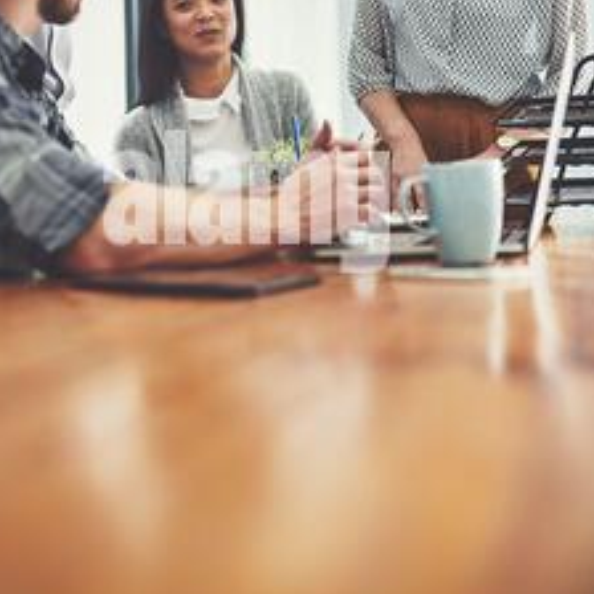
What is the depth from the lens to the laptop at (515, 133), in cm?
115.8
